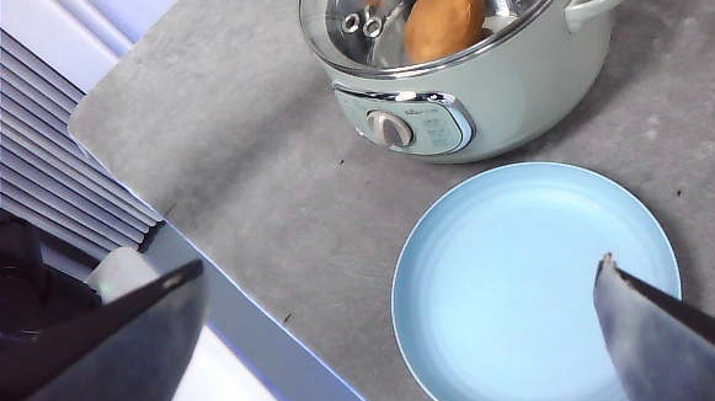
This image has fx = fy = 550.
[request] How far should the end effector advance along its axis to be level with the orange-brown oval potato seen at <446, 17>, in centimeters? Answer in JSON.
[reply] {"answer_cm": 34.7}
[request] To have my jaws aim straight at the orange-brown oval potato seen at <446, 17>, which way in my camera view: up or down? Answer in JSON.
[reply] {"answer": "up"}
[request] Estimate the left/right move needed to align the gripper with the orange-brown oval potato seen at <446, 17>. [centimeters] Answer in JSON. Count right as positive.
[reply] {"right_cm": 3.5}
